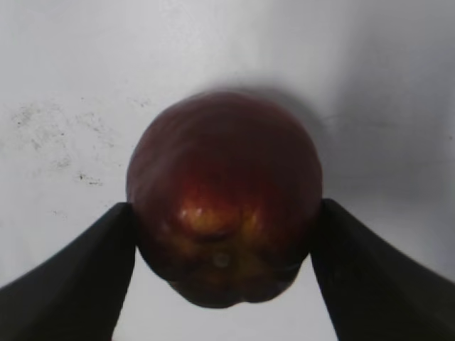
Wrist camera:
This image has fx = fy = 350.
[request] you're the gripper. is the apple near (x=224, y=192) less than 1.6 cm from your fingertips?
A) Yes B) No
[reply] B)
